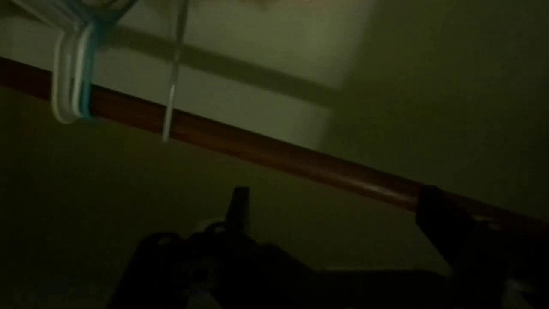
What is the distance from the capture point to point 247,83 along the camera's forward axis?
0.541 m

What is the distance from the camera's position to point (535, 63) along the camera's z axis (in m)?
0.488

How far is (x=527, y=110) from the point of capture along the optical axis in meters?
0.514

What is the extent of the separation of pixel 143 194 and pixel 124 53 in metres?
0.292

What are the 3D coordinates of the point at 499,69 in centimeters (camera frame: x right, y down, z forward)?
(35.1, -13.6, 49.7)

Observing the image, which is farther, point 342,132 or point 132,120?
point 342,132

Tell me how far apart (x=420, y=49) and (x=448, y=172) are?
226 millimetres

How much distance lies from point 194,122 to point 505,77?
0.487 metres

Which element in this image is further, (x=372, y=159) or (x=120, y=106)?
(x=372, y=159)

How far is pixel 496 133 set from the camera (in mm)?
534

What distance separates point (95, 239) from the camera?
2.409 feet

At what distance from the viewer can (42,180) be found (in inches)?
26.93

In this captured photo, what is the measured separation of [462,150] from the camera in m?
0.552

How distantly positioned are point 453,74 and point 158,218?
63.5cm

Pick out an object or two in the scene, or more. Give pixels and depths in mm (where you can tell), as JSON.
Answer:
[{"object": "teal coat hanger", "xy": [89, 71]}, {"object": "red-brown rod", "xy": [274, 152], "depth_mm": 331}, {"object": "single thin hanger hook", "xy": [171, 103]}]

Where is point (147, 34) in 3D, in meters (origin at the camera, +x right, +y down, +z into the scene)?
(-0.215, -0.202, 0.524)

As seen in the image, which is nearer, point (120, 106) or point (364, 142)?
point (120, 106)

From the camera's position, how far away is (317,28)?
0.502 metres
